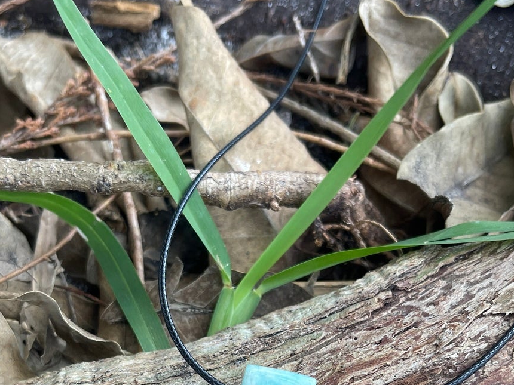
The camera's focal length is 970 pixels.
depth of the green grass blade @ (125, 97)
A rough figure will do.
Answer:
23 cm
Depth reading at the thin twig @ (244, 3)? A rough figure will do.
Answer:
30 cm
